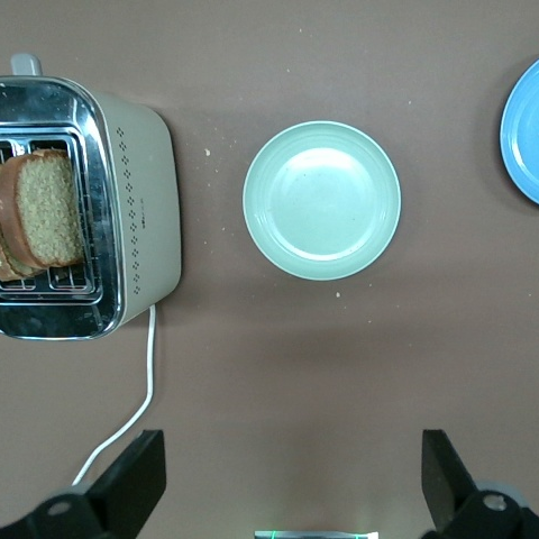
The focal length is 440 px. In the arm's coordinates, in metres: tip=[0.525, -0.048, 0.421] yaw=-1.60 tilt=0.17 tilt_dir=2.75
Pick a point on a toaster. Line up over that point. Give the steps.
Toaster: at (115, 140)
Spot straight below the gripper: (334, 242)
Offset right in the image: about -0.197 m
Offset up in the image: about 0.125 m
Image right, in the arm's axes = (cos(yaw), sin(yaw)) = (cos(-1.60), sin(-1.60)) = (-0.029, -1.000)
Image up, in the arm's axes = (-sin(yaw), cos(yaw)) = (1.000, -0.029)
Move = offset right * image right + offset up * image up = -0.197 * (-0.029, -1.000) + 0.125 * (1.000, -0.029) = (0.131, 0.193) m
Goal = tip + move = (0.525, -0.048) + (0.131, 0.193) = (0.656, 0.145) m
Length of the move = sqrt(0.131^2 + 0.193^2) = 0.233 m
Already lined up (within 0.02 m)? 0.233 >= 0.02, so no
